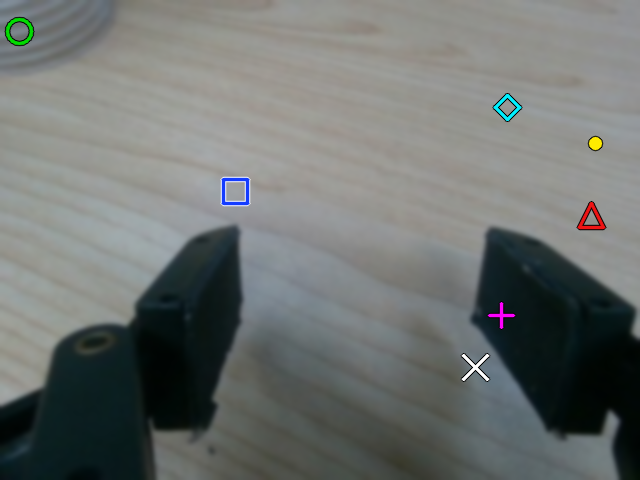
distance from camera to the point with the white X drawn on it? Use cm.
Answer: 11.2 cm
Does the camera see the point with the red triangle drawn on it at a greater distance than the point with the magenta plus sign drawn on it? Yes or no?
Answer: yes
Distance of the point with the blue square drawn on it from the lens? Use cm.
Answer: 13.9 cm
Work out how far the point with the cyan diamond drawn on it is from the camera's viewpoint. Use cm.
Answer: 16.4 cm
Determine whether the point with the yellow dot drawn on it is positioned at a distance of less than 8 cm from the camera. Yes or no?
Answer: no
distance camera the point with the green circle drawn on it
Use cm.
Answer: 15.3 cm
